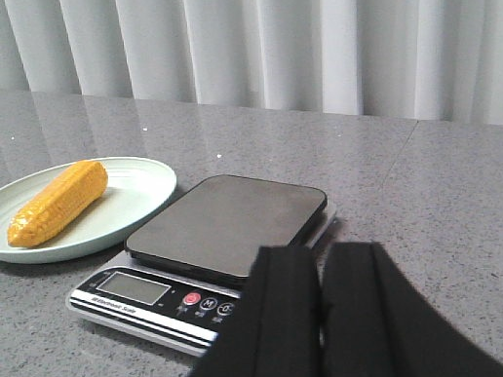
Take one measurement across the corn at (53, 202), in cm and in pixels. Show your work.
Physical size ~ 4.3 cm
Edges: (42, 190), (70, 221)
Apparent size = sqrt((70 - 42)**2 + (221 - 190)**2) = 42 px
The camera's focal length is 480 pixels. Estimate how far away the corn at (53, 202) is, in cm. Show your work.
Depth = focal length * physical size / apparent size = 480 * 4.3 / 42 = 49.1 cm
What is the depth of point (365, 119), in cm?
72.9
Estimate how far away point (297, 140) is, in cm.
66.8
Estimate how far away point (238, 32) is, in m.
0.84
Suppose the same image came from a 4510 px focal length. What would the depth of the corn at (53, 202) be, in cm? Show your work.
Depth = focal length * physical size / apparent size = 4510 * 4.3 / 42 = 461.7 cm
